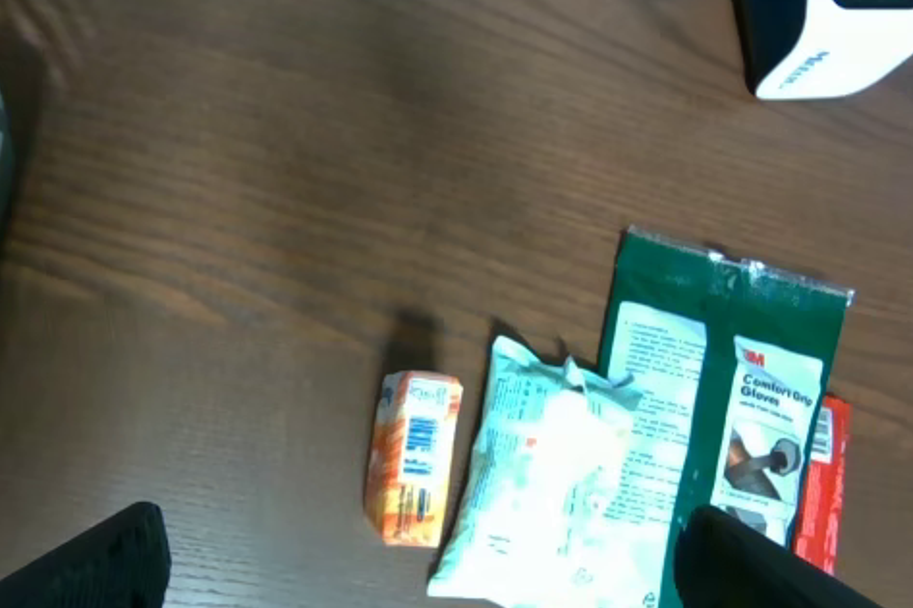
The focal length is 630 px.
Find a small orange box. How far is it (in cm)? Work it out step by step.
Pixel: (419, 402)
Edge pixels: (399, 545), (422, 373)
Size in pixels = sqrt((422 - 399)**2 + (545 - 373)**2) = 174 px
True size ~ 7.4 cm
Depth = focal length * true size / size in pixels = 630 * 7.4 / 174 = 26.8 cm
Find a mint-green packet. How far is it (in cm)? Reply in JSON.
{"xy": [724, 327], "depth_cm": 35.5}
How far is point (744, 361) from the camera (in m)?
0.353
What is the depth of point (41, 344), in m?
0.295
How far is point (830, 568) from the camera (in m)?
0.360
